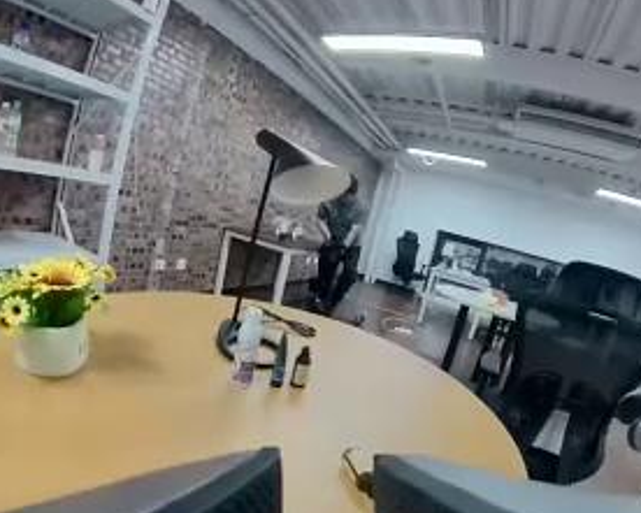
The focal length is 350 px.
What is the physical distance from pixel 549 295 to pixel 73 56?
269.6cm

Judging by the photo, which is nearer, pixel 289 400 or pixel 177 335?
pixel 289 400

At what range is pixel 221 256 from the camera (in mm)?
3367

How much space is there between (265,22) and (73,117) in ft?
5.82

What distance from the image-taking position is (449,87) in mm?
3872

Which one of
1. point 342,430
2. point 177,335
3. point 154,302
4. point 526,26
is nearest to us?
point 342,430

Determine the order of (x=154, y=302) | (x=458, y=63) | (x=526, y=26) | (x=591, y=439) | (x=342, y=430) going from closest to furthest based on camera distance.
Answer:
(x=342, y=430) < (x=154, y=302) < (x=591, y=439) < (x=526, y=26) < (x=458, y=63)

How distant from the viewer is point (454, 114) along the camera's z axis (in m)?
4.20

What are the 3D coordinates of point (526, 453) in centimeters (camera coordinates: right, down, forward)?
(74.4, 71.3, 104.7)

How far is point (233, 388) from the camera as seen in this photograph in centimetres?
57.6

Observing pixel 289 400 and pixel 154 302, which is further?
pixel 154 302

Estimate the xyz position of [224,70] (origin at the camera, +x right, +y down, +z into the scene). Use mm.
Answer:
(-841, -1627, 2822)

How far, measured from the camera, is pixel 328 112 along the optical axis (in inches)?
173.48

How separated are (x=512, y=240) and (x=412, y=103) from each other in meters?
2.53

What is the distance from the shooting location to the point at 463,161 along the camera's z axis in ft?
17.02

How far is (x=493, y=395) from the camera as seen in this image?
1356mm

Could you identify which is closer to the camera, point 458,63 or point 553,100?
point 458,63

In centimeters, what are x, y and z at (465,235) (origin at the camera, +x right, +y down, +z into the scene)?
(227.1, -34.0, 524.0)

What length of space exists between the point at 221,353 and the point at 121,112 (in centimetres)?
220.6

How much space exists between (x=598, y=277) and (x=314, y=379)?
97.1cm

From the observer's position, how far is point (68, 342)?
459 mm

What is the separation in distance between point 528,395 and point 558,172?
15.945ft

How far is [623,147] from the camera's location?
9.707 feet
